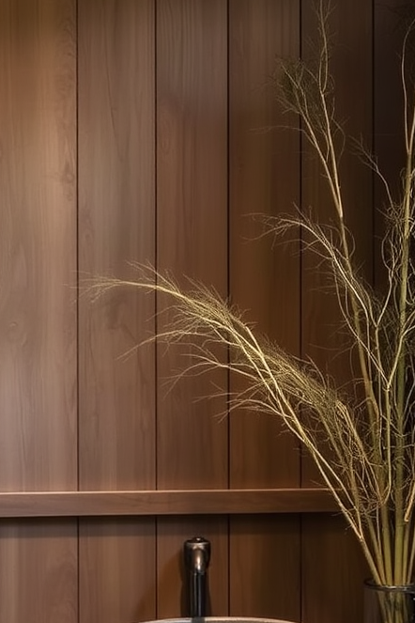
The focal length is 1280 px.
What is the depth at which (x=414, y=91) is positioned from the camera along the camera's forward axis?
261 centimetres

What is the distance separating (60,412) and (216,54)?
0.79 metres

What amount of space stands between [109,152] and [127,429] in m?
0.56

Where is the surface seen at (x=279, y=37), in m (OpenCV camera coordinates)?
(0.15, -0.56, 2.66)

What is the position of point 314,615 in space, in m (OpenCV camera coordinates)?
(0.22, 0.62, 2.58)

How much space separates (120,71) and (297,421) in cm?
84

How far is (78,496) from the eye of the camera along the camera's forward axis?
102 inches

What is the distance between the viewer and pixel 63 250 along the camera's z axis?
8.69 ft

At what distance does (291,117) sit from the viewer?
2.65m

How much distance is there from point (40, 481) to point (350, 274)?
0.77 metres

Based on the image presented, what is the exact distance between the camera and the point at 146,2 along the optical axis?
2676mm

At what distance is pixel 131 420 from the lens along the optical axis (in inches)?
103

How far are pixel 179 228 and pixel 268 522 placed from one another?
0.63 m

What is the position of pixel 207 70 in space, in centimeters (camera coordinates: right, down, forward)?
(0, -49, 267)

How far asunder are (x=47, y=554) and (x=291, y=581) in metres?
0.50

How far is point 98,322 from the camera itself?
8.64 feet

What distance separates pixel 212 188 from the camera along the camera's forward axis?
8.69 feet

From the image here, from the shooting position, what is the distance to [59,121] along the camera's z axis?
2.66 meters
